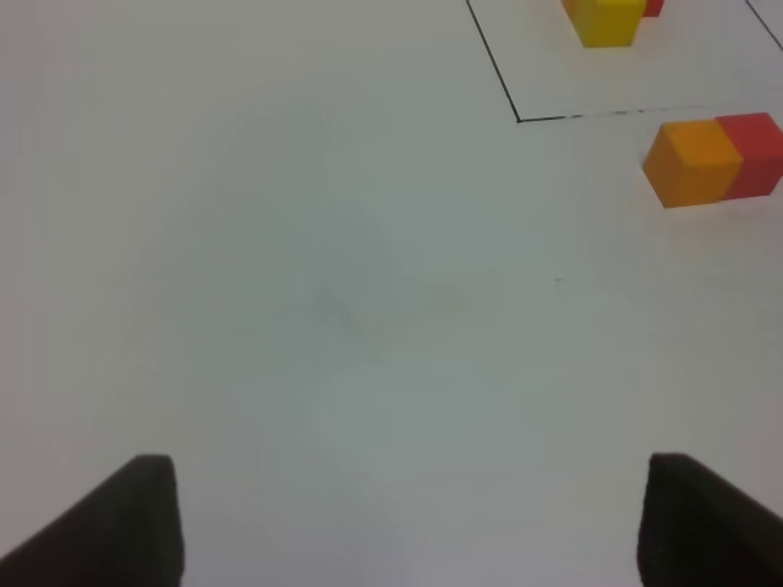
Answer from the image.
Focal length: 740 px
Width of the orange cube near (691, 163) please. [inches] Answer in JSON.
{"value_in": 2.4}
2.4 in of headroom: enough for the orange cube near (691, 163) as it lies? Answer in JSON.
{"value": true}
